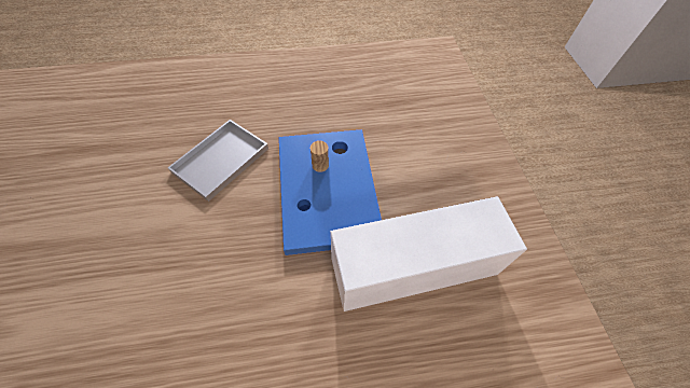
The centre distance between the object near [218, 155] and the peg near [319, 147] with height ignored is 12 centimetres.
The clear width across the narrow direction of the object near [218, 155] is 6 centimetres.
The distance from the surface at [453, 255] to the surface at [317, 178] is 17 centimetres.
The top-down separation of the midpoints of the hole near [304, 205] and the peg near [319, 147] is 6 centimetres.
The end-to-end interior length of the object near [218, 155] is 9 centimetres.
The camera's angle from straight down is 32°.
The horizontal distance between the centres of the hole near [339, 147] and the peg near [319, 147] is 3 centimetres.
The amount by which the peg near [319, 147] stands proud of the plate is 3 centimetres.
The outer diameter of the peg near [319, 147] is 2 centimetres.
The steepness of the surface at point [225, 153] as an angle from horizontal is 0°.
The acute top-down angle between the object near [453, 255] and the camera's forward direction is 75°.
